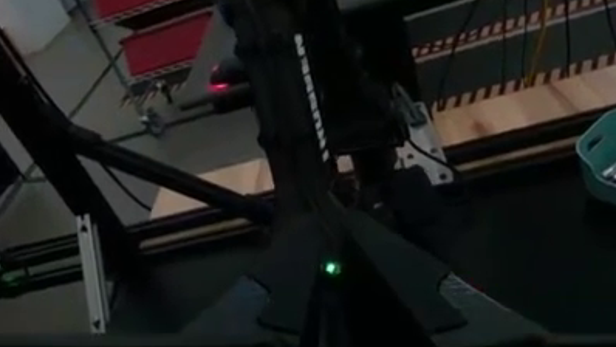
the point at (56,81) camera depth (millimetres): 3915
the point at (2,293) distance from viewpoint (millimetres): 730
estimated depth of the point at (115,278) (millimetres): 666
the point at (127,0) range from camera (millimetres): 2457
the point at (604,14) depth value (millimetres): 2459
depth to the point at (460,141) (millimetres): 667
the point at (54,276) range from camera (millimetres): 711
